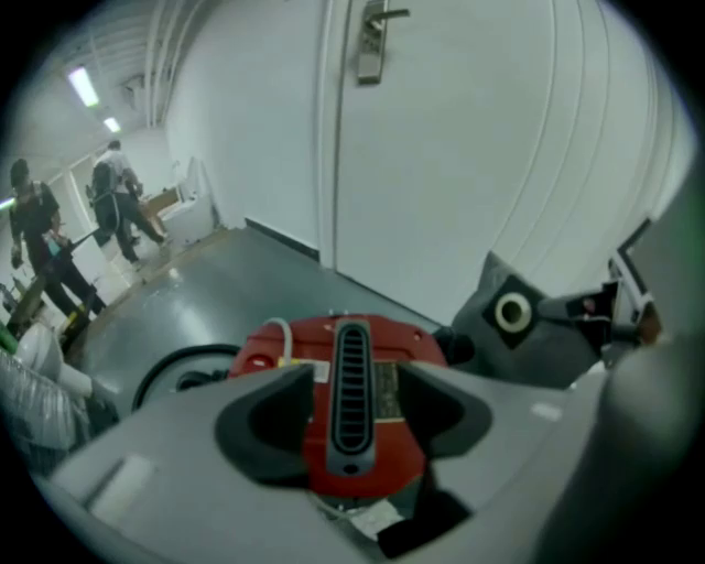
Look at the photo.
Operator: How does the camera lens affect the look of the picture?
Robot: Fisheye distortion with dark corners.
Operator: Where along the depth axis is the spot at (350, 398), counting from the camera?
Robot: 9.8 centimetres
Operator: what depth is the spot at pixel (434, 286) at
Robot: 59.5 centimetres
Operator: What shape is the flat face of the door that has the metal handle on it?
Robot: It is a tall rectangle, though the lens makes it look curved.
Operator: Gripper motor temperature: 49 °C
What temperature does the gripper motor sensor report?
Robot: 49 °C
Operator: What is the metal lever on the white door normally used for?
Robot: It is used to unlatch and open the door.
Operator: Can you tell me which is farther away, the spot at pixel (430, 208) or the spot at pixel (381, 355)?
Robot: The spot at pixel (430, 208)
